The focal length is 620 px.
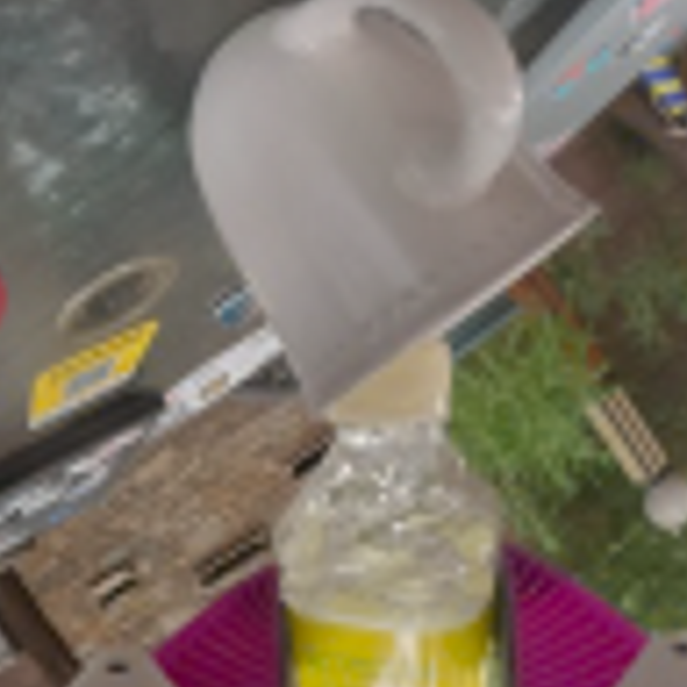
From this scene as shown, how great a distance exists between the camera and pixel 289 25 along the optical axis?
130 mm

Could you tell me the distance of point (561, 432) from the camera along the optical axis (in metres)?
0.50

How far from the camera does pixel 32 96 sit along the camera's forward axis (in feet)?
0.41

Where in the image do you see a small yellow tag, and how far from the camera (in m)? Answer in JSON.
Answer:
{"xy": [96, 361], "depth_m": 0.318}

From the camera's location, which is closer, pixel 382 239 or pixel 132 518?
pixel 382 239

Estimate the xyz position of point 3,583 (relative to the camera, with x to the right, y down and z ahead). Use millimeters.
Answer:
(-2045, 1436, 3110)

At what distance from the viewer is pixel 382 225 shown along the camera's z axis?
0.407 ft

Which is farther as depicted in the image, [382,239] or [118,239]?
[118,239]

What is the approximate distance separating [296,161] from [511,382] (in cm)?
39.3

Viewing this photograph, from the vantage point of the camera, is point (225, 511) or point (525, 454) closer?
point (525, 454)

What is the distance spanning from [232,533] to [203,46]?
3.25 meters

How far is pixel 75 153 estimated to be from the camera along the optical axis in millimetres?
159

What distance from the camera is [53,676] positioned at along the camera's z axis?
296.9 cm

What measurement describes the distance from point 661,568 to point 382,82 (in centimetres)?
341.5

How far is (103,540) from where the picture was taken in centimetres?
319.5

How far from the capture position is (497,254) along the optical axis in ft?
0.40

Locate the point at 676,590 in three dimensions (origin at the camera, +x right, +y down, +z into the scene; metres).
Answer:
(1.744, 1.358, 2.819)

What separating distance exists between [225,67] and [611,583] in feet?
10.93

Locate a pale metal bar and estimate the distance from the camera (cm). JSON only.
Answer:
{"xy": [633, 3], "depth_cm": 25.3}

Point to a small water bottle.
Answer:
(390, 661)

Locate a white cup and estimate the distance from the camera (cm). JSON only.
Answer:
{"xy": [347, 132], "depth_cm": 12.4}
